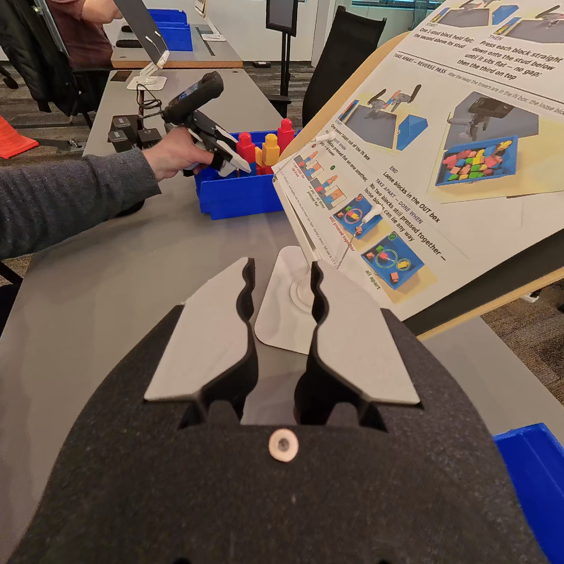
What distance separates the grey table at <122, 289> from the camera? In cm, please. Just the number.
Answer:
41.7
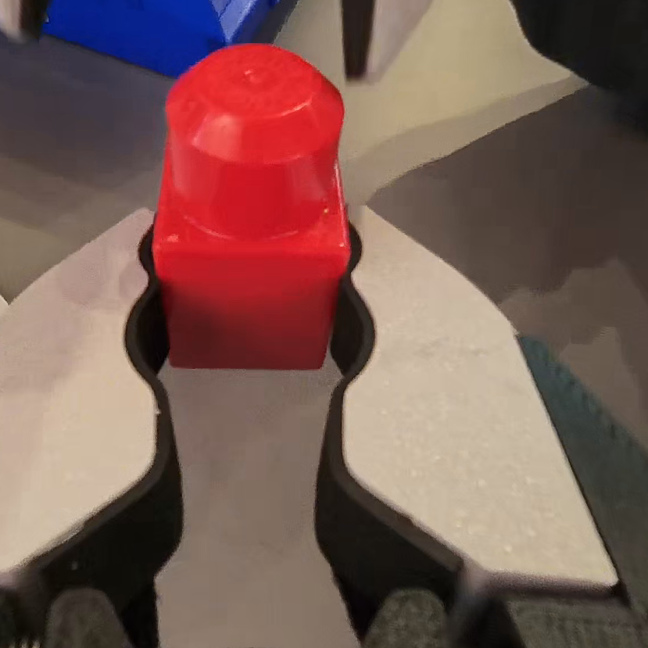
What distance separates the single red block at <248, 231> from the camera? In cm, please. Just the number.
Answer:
9.5
